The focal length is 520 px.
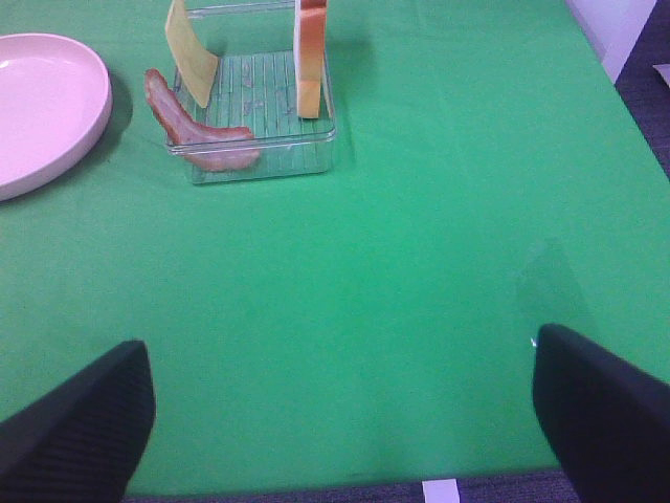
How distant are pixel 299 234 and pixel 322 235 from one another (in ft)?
0.059

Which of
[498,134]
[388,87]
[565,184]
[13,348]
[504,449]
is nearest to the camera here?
[504,449]

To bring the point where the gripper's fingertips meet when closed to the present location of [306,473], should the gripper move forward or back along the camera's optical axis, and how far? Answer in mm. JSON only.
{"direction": "forward", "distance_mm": 188}

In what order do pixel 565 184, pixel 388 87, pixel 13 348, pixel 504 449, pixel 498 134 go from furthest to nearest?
pixel 388 87, pixel 498 134, pixel 565 184, pixel 13 348, pixel 504 449

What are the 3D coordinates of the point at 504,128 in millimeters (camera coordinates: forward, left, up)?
(468, -151, 93)

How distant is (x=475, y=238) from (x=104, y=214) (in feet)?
0.967

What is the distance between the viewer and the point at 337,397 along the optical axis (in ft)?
1.091

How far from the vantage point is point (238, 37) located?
535 millimetres

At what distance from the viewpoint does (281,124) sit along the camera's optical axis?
478 mm

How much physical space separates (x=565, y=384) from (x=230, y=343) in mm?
280

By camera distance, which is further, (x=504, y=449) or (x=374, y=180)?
(x=374, y=180)

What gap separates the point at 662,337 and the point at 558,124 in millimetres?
205

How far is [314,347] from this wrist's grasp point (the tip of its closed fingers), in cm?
23.7

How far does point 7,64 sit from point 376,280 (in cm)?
43.1

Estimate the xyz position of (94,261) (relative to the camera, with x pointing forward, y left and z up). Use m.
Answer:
(0.397, 0.181, -0.022)

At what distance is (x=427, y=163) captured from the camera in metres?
0.446

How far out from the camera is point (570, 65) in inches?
20.29

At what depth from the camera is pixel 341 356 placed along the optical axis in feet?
1.142

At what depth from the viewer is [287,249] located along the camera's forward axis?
39.9 centimetres

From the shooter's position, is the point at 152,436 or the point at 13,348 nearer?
the point at 152,436

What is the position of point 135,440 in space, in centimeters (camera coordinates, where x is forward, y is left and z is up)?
(11.0, 4.1, -4.3)

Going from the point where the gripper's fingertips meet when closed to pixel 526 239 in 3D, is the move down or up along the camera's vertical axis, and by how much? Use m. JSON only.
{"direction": "up", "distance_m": 0.026}

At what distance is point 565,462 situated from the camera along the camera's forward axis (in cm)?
10.8

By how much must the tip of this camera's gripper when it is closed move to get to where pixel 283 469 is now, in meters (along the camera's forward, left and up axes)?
(0.189, 0.030, -0.108)

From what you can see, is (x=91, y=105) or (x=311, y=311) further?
(x=91, y=105)

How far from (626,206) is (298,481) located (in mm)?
317

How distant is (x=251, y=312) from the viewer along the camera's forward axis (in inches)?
14.53
